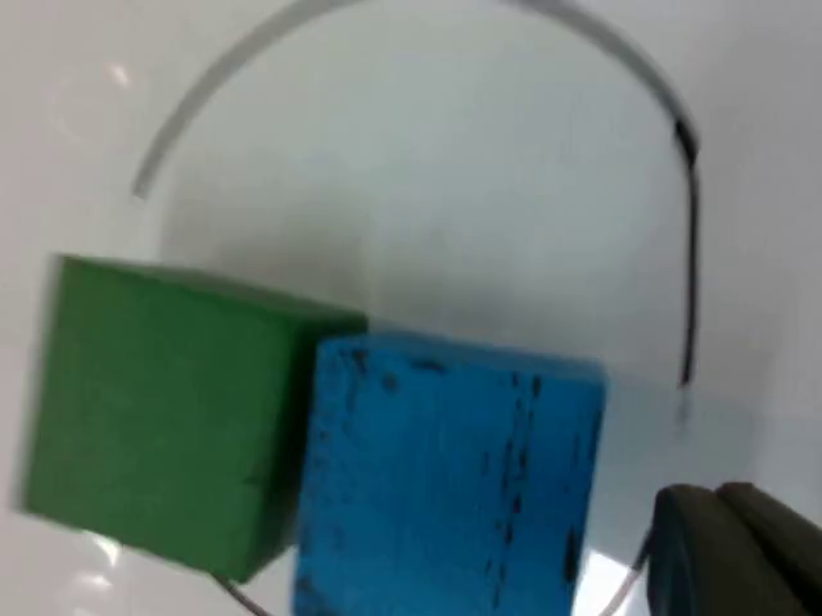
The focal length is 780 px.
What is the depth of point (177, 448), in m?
0.152
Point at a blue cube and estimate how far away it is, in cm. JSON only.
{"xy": [452, 454], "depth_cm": 14.0}
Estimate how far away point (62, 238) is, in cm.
21.4
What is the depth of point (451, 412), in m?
0.139
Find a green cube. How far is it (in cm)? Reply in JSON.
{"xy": [172, 417], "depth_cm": 15.1}
